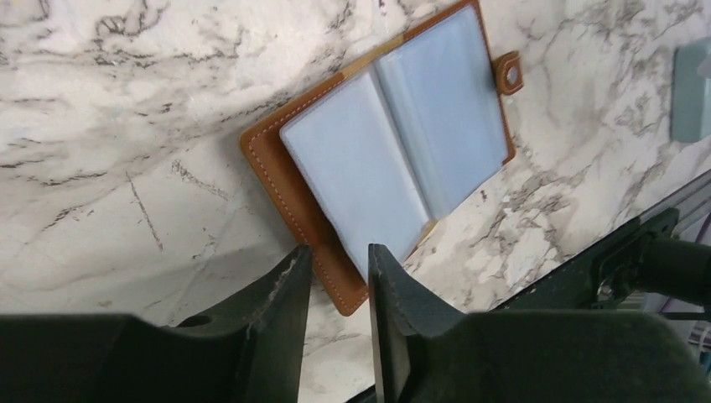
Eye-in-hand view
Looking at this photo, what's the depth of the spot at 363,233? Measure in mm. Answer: That's 169 mm.
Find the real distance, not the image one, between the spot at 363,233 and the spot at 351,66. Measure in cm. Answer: That's roughly 7.7 cm.
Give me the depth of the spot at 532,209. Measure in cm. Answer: 27.9 cm.
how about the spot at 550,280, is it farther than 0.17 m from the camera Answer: yes
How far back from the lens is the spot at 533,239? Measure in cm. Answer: Roughly 28.9 cm from the viewpoint.
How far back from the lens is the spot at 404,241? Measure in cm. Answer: Somewhere near 19.1 cm.
